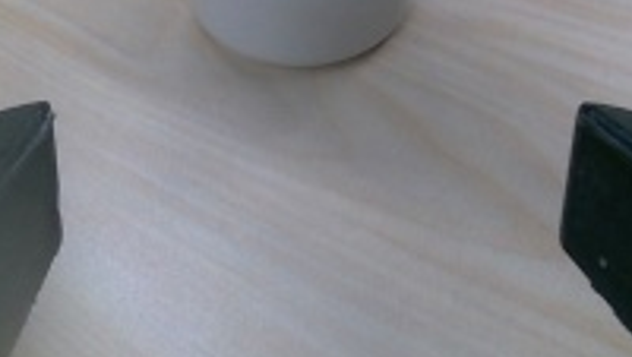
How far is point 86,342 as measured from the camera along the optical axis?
6.30 inches

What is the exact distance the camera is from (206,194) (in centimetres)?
18.0

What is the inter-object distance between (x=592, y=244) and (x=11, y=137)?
77 mm

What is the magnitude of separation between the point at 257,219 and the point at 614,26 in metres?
0.124

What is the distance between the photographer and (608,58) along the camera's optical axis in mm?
205

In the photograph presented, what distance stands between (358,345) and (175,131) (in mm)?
76

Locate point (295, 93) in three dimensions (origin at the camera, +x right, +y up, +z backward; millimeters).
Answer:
(-6, 25, -198)

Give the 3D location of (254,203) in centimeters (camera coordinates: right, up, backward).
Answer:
(-1.6, -0.6, -17.9)

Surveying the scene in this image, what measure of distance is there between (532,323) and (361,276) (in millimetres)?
39

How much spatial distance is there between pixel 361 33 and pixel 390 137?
0.100 feet

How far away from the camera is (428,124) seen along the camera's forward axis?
192 millimetres

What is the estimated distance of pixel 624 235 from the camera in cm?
8.9

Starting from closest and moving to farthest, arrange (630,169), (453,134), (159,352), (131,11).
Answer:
(630,169)
(159,352)
(453,134)
(131,11)

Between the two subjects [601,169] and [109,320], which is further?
[109,320]

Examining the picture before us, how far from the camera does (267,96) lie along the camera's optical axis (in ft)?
0.647

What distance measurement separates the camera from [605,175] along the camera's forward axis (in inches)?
3.57

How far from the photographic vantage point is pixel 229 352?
159mm

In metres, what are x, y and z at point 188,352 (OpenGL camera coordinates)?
(-0.029, -0.039, -0.159)

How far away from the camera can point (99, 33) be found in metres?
0.211

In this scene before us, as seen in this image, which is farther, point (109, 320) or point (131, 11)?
point (131, 11)

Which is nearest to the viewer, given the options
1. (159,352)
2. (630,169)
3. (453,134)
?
(630,169)

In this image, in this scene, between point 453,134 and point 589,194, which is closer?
point 589,194

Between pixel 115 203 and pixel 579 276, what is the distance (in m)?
0.115
